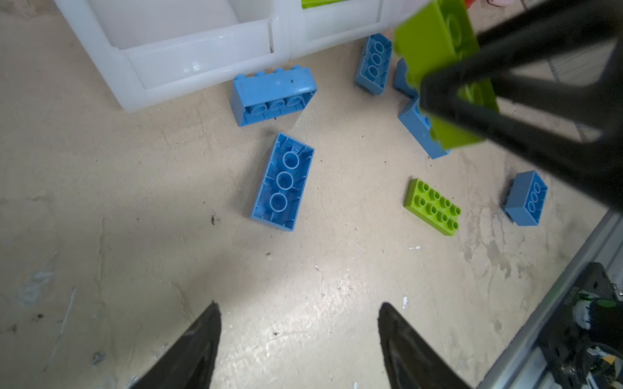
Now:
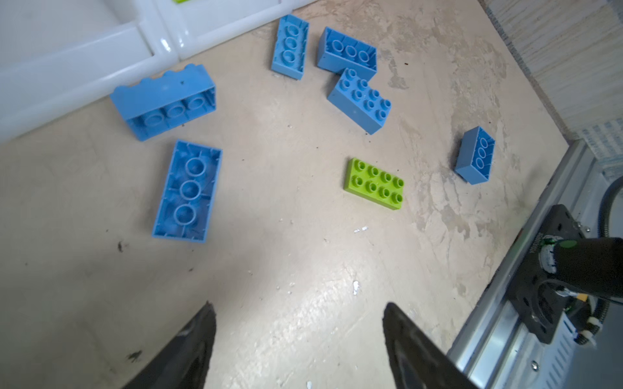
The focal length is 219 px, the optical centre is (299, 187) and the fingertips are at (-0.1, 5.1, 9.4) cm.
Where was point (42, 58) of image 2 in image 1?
[194, 40]
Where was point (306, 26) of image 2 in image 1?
[390, 46]
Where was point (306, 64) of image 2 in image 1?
[386, 81]
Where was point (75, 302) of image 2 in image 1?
[172, 262]
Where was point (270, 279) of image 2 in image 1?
[332, 277]
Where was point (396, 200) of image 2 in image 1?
[452, 226]
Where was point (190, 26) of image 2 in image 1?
[307, 30]
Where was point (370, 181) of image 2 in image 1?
[430, 204]
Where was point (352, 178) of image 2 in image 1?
[415, 197]
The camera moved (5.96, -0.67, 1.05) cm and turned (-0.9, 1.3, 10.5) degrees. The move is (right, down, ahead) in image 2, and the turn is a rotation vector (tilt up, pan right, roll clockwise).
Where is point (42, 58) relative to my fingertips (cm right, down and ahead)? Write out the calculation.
Match in image 1: (194, 40)
Lens distortion: small
Corrected for the turn = (194, 40) rotated by (0.9, -1.3, -10.5) degrees = (161, 56)
Shift in x = 161 − 42 = 119 px
Pixels from centre = 161 − 299 = -138 px
Depth = (focal length × move right − pixels from centre × move ahead) / shift = (219 × 5.96 − (-138) × 1.05) / 119 = (1305.24 − (-144.9)) / 119 = 1450.14 / 119 = 12.2 cm
Right of the camera ≈ -14.4 cm
Down from the camera ≈ -6.8 cm
From the fingertips = (right, down, depth) − fingertips = (-14.4, -6.8, 12.2) − (-0.1, 5.1, 9.4) = (-14.3, -11.9, 2.8) cm
Between the fingers? no
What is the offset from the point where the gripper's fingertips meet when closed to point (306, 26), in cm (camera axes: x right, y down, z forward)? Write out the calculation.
Match in image 1: (390, 46)
Lens distortion: small
Corrected for the turn = (390, 46) rotated by (0.9, -1.3, -10.5) degrees = (358, 28)
Shift in x = 358 − 306 = 52 px
Pixels from centre = 358 − 299 = 59 px
Depth = (focal length × move right − pixels from centre × move ahead) / shift = (219 × 5.96 − 59 × 1.05) / 52 = (1305.24 − 61.95) / 52 = 1243.29 / 52 = 23.9 cm
Right of the camera ≈ 0.8 cm
Down from the camera ≈ -16.5 cm
From the fingertips = (right, down, depth) − fingertips = (0.8, -16.5, 23.9) − (-0.1, 5.1, 9.4) = (0.9, -21.6, 14.5) cm
Between the fingers? no
